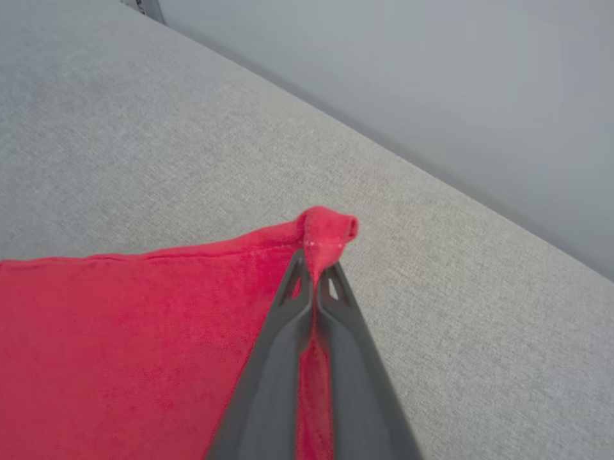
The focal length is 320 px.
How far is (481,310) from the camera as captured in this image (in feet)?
0.734

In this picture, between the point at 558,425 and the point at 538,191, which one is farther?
the point at 538,191

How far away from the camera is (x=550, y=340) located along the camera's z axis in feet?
0.725

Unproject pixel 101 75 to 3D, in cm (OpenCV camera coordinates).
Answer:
(-18.6, -14.0, 27.5)

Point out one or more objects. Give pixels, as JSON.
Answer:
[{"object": "garment", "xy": [328, 230]}]

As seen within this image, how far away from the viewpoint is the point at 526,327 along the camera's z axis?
0.223 metres

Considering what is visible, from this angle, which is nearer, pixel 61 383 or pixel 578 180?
pixel 61 383

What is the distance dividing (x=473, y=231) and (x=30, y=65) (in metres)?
0.421

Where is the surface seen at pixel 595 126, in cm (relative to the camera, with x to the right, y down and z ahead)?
(30.0, -10.8, 32.0)

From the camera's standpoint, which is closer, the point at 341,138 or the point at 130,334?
the point at 130,334

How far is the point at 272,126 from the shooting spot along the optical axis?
280 millimetres

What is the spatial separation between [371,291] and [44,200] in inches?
9.42

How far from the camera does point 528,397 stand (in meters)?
0.200

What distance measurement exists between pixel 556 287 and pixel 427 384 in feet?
0.468

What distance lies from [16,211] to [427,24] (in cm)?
42.6

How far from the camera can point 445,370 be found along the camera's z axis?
20.0 centimetres

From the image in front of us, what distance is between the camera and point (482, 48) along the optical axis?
33.2 centimetres

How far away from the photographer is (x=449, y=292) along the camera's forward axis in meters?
0.226
